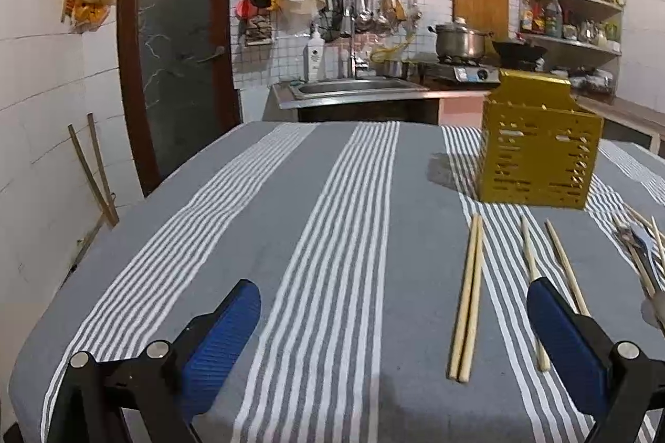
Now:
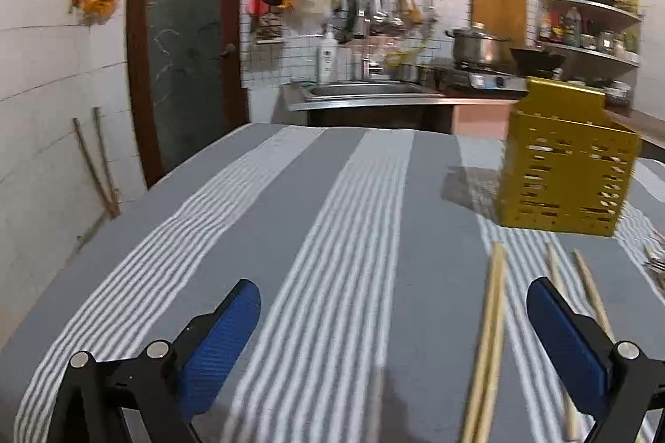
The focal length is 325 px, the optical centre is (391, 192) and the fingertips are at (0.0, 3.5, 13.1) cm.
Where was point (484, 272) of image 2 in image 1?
[465, 240]
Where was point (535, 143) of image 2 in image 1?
[506, 128]
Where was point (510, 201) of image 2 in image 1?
[487, 179]
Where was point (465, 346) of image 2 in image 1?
[449, 297]
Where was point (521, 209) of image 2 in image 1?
[497, 186]
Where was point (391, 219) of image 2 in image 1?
[381, 206]
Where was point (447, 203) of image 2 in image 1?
[432, 185]
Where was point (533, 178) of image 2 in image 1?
[506, 159]
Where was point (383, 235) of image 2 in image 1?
[374, 222]
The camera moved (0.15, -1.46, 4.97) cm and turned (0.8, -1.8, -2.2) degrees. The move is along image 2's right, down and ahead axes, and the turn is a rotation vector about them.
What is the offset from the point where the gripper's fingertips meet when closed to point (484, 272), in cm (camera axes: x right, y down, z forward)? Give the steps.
In image 1: (465, 240)
Lens distortion: too large to triangulate
Estimated depth ~ 27.2 cm
Right of the camera ~ 8.3 cm
Down from the camera ~ 7.1 cm
Offset = (right, down, depth) - fingertips = (8.3, 7.1, 27.2) - (0.0, 3.5, 13.1) = (8.3, 3.6, 14.1) cm
Is that point where the fingertips would close? no
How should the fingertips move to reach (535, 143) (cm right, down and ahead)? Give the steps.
In image 1: (506, 128)
Lens distortion: too large to triangulate
Estimated depth ~ 30.3 cm
Right of the camera ~ 14.6 cm
Down from the camera ~ -4.9 cm
Offset = (right, down, depth) - fingertips = (14.6, -4.9, 30.3) - (0.0, 3.5, 13.1) = (14.6, -8.4, 17.2) cm
Is that point where the fingertips would close? no
